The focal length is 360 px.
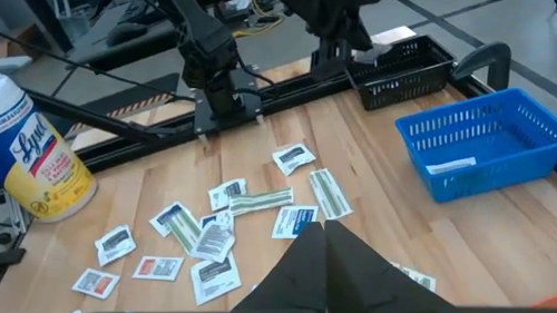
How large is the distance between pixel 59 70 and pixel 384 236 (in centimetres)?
456.9

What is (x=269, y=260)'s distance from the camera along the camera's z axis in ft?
1.327

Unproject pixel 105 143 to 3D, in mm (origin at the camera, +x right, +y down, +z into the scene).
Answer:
(-331, -25, 701)

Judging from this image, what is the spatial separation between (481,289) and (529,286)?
3.9cm

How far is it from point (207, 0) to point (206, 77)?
54.7 centimetres

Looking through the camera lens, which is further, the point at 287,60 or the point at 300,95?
the point at 287,60

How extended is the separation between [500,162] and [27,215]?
68.7 centimetres

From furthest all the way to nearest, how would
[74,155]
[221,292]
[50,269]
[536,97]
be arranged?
[536,97] → [74,155] → [50,269] → [221,292]

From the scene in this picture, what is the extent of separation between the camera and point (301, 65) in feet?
2.513

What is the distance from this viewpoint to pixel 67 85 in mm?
3867

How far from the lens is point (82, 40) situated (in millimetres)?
1210

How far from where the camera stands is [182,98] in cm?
78.7

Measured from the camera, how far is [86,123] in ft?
1.987

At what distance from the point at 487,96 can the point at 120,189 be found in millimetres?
552

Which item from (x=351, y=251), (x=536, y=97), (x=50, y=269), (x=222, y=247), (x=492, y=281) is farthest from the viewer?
(x=536, y=97)

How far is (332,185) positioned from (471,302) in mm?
210

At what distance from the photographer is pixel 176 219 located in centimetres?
49.9

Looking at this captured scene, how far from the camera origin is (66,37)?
473.5 centimetres

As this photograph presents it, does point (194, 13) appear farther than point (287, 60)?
No

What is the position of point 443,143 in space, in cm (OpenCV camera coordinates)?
(21.3, -1.7, 45.7)

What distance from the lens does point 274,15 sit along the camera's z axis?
3654 millimetres

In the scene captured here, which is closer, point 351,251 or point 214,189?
point 351,251

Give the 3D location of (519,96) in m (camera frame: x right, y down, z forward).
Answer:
(0.284, -0.071, 0.417)
